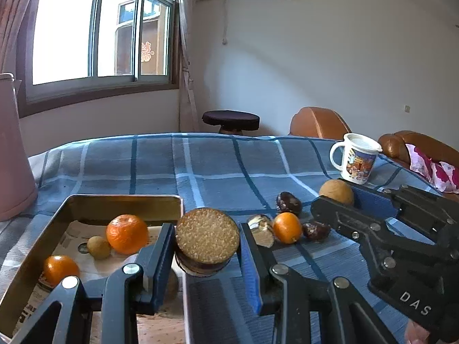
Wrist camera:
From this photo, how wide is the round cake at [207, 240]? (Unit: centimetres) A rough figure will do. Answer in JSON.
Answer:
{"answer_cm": 3}
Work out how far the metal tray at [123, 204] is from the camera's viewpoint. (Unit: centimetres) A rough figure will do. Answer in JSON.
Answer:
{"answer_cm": 24}
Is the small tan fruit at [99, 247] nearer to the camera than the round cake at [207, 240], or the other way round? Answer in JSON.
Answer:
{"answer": "round cake"}
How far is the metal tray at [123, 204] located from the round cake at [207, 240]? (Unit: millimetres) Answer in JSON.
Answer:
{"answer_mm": 172}
